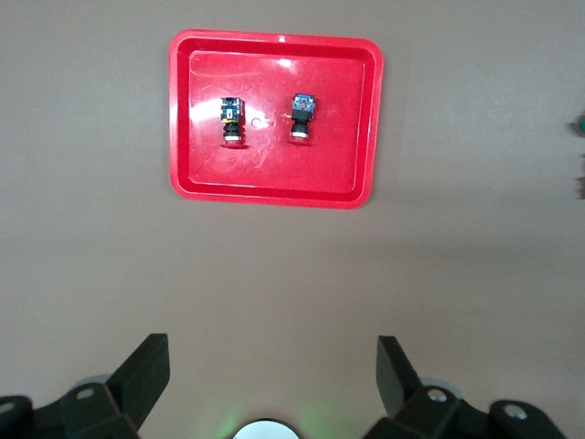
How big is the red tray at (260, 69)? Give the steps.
Real span ≈ 33.0 cm
Edge pixels: (170, 113), (376, 124)
Apparent span = √((376 − 170)² + (124 − 113)²) = 206 px
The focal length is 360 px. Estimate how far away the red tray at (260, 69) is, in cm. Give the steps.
Depth = focal length × real span ÷ apparent span = 360 × 33.0 ÷ 206 = 57.7 cm
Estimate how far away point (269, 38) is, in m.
0.538
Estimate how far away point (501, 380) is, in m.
0.690
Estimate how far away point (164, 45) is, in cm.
56.9
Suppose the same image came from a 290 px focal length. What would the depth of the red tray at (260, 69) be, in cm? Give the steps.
Depth = focal length × real span ÷ apparent span = 290 × 33.0 ÷ 206 = 46.5 cm
